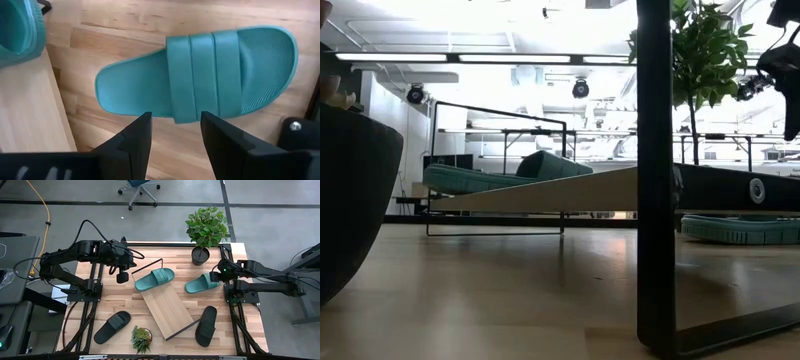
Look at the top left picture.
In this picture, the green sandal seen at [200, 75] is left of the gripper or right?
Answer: It's right for the green sandal seen at [200, 75].
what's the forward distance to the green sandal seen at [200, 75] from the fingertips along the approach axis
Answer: It's 68 millimetres.
